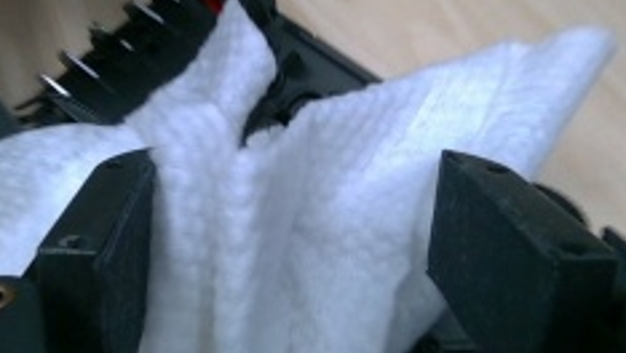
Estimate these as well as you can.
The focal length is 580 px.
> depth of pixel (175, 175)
9.3 cm
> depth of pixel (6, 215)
9.5 cm
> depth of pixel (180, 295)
8.9 cm
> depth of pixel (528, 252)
7.2 cm
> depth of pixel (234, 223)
9.3 cm
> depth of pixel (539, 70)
12.4 cm
